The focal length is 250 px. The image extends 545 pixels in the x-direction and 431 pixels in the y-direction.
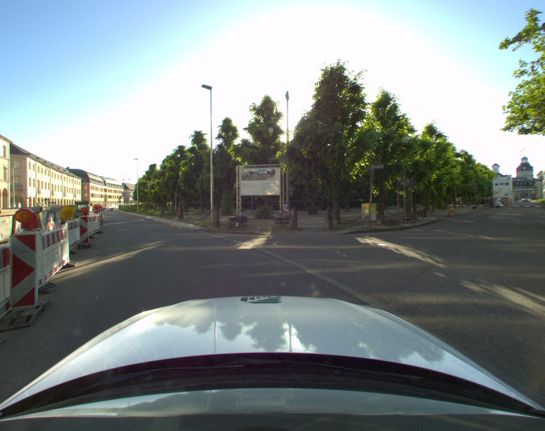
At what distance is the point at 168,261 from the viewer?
6685 mm

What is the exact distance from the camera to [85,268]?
606cm

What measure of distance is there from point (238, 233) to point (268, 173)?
407 cm

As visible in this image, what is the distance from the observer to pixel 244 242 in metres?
9.51

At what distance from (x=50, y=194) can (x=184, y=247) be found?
300ft

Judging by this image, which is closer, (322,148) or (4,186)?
(322,148)

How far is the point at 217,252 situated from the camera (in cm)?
778

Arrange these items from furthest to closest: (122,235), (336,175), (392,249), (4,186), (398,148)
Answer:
(4,186)
(398,148)
(336,175)
(122,235)
(392,249)

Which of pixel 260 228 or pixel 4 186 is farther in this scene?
pixel 4 186

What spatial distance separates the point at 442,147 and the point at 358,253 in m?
27.1

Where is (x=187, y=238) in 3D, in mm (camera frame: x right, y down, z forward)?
(-3802, 1016, 10817)

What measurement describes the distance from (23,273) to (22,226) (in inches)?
160

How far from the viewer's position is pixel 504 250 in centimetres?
770

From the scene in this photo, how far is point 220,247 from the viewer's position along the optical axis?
28.5 feet

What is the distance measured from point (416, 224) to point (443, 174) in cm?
1828

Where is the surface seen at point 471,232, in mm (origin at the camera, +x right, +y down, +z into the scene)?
(8963, 706, 11919)

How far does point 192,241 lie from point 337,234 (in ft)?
21.6

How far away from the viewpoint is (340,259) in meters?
6.58

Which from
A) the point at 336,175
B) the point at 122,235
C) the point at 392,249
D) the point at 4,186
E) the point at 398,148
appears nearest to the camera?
the point at 392,249

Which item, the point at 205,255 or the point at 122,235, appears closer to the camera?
the point at 205,255

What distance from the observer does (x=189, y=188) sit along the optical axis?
30723 mm

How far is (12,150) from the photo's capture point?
173ft

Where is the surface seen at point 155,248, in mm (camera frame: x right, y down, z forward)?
(-4237, 1155, 8754)
